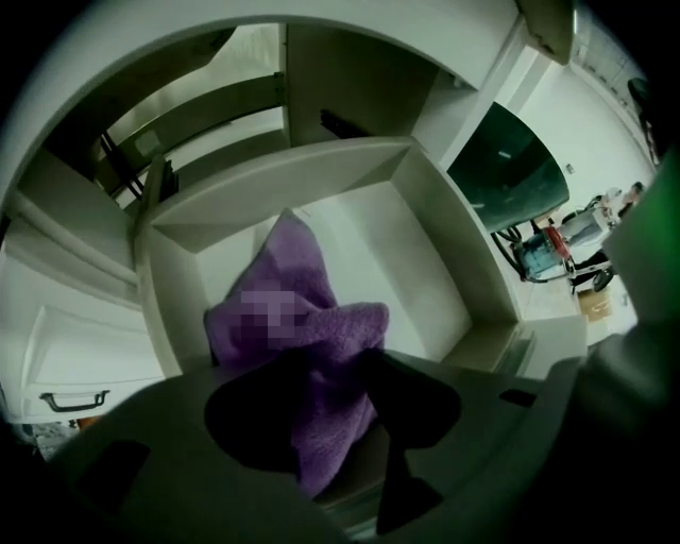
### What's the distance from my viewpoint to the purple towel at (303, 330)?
9.8 cm

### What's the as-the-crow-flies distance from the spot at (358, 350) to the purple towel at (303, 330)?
3.7 cm

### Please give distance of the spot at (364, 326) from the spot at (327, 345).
2.6 cm

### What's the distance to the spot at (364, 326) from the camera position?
9.8 cm

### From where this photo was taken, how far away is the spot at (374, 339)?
9.6 cm

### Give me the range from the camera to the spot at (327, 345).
9.4 cm

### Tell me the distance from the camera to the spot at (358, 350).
9.5 cm

